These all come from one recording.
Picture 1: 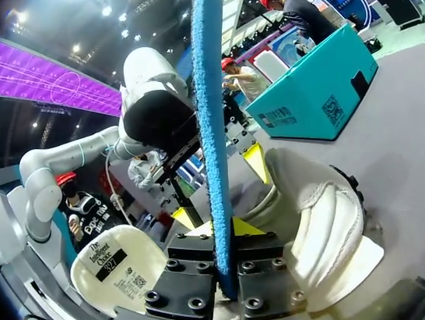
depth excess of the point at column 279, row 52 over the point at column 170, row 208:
594.7 centimeters.
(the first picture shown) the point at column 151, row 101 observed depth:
15.0 centimeters.
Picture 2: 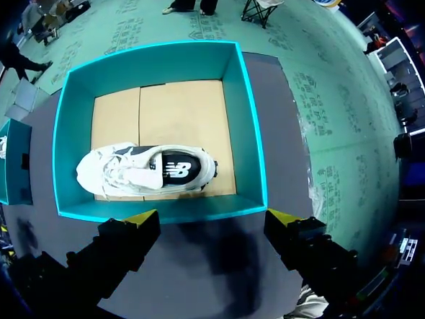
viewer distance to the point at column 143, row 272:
29.1 centimeters.
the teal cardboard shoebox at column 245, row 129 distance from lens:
25.4 centimeters.
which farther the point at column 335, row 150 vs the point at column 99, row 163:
The point at column 335, row 150.
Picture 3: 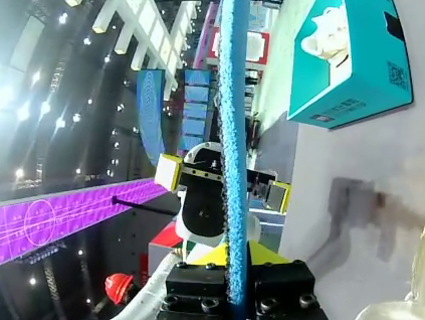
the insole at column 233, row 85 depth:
6.6 centimeters.
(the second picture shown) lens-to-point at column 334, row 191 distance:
126.7 centimeters.
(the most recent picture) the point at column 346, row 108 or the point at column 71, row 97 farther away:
The point at column 71, row 97.
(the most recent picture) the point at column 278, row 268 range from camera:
7.9 centimeters.
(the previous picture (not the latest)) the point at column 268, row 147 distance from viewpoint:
36.7 centimeters.
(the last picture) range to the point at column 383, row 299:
21.4 centimeters.
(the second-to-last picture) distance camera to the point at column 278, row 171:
36.6 centimeters.
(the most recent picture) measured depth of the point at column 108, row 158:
739.6 centimeters.
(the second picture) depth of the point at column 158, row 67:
27.1 centimeters.
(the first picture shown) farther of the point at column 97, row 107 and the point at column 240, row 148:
The point at column 97, row 107.
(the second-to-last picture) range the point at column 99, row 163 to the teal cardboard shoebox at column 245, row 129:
26.8 centimeters.
